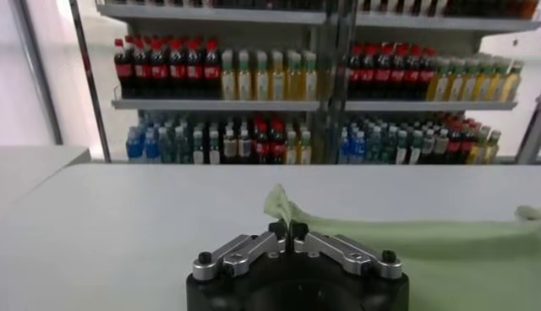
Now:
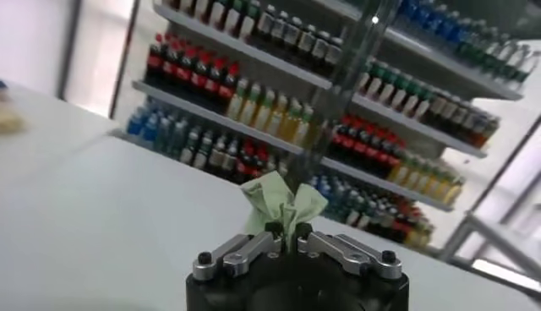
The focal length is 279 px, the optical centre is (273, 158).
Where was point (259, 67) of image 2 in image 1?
[238, 32]
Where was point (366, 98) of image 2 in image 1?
[371, 14]
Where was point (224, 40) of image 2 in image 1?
[188, 15]
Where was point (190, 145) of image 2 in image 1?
[199, 146]
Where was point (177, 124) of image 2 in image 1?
[176, 129]
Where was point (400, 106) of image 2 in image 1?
[415, 6]
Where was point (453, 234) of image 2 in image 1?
[526, 132]
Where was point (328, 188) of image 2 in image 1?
[362, 134]
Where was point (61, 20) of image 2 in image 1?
[25, 70]
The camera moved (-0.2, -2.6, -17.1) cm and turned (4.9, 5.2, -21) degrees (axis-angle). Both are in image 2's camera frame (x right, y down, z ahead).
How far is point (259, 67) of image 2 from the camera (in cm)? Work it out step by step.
In image 1: (238, 32)
Lens distortion: small
Without the rotation = (238, 32) rotated by (-4.9, -5.2, 21) degrees = (256, 50)
Shift in y = 50 − 67 = -17 px
Pixels from centre = 50 − 158 = -108 px
Depth = (focal length × move down − pixels from centre × move ahead) / shift = (279 × (-2.6) − (-108) × (-17.1)) / (-17) = (-725.4 − 1846.8) / (-17) = -2572.2 / (-17) = 151.3 cm
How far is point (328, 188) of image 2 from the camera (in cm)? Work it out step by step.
In image 1: (362, 134)
Lens distortion: small
Without the rotation = (362, 134) rotated by (-4.9, -5.2, 21) degrees = (334, 186)
Shift in x = 334 − 328 = 6 px, too small to triangulate
Depth by eye ≈ 150.7 cm
